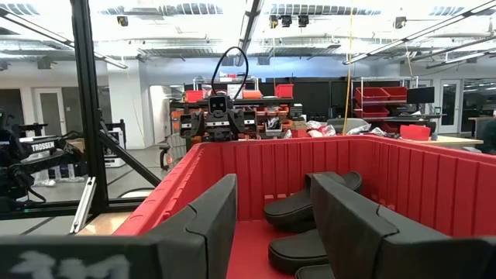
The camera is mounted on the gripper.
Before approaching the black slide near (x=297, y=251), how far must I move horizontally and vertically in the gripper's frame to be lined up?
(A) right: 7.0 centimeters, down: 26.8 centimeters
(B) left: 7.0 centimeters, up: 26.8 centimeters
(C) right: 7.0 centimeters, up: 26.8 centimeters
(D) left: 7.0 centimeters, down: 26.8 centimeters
(A) right: 7.0 centimeters, down: 26.8 centimeters
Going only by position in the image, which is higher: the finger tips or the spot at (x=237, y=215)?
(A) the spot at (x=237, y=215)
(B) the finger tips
(B) the finger tips
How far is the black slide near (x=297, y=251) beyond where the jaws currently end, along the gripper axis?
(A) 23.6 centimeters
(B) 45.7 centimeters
(A) 23.6 centimeters
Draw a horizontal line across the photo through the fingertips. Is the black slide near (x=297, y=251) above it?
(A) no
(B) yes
(A) no
